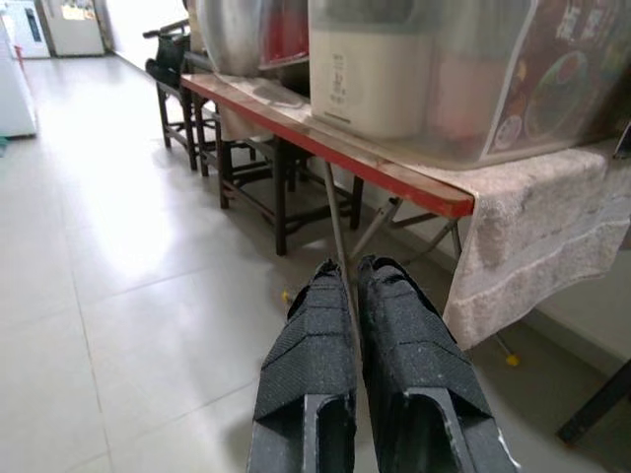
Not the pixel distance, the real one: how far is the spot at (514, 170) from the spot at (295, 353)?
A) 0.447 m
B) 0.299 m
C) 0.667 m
A) 0.447 m

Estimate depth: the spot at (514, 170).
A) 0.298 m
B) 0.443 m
B) 0.443 m

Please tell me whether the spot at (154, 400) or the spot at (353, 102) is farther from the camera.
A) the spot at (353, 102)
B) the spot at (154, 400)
B) the spot at (154, 400)

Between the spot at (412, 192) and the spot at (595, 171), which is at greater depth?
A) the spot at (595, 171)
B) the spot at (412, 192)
A) the spot at (595, 171)

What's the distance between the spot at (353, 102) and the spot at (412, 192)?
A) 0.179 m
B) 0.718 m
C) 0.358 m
A) 0.179 m

